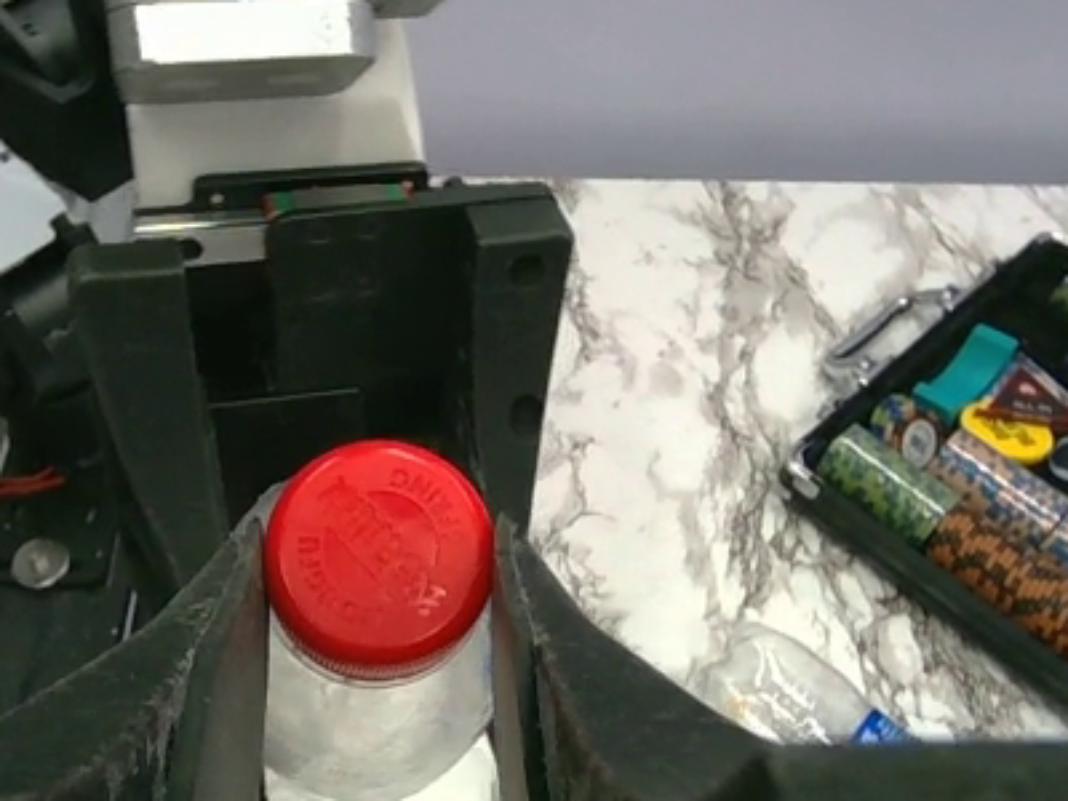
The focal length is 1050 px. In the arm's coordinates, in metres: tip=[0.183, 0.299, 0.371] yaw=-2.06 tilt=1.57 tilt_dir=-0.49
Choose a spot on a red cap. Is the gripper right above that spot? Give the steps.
Red cap: pixel (380, 562)
Spot straight below the gripper: (383, 560)
Gap right in the image ≈ -0.001 m
Gap up in the image ≈ -0.006 m
Image right, in the arm's axes = (cos(yaw), sin(yaw)) = (cos(-2.06), sin(-2.06)) = (-0.470, -0.883)
Image up, in the arm's axes = (-sin(yaw), cos(yaw)) = (0.883, -0.470)
Move = gap right × image right + gap up × image up = -0.001 × (-0.470, -0.883) + (-0.006) × (0.883, -0.470) = (-0.005, 0.004) m
Goal = tip + move = (0.183, 0.299) + (-0.005, 0.004) = (0.178, 0.303) m
Length of the move = √((-0.005)² + 0.004²) = 0.006 m
Lined up (within 0.02 m)? 0.006 < 0.02, so yes
